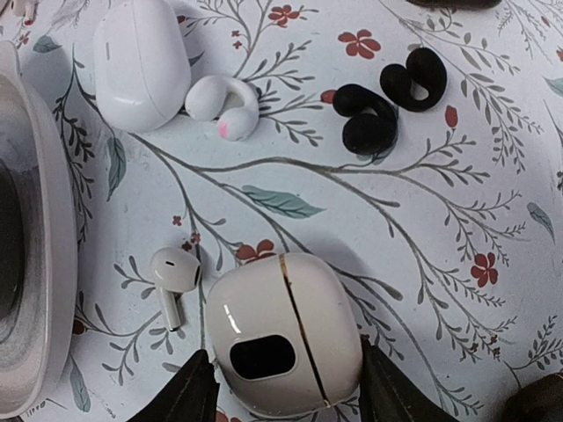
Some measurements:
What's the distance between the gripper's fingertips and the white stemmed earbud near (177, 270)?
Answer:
Around 0.048 m, I'd say.
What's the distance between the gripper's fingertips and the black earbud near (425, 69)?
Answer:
Around 0.117 m, I'd say.
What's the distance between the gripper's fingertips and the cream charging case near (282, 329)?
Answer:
Around 0.025 m, I'd say.
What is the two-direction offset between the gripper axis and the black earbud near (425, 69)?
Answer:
The in-plane displacement from the gripper axis to the black earbud near (425, 69) amounts to 0.053 m to the right and 0.094 m up.
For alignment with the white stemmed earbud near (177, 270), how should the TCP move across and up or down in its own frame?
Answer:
It's 0.036 m to the left and 0.029 m up in the gripper's frame.
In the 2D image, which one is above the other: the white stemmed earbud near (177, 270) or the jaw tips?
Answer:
The white stemmed earbud near (177, 270) appears above the jaw tips in the 2D image.
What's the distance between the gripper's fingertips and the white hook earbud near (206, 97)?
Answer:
Around 0.095 m, I'd say.
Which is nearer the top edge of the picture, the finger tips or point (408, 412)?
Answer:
The finger tips are nearer the top of the picture than point (408, 412).
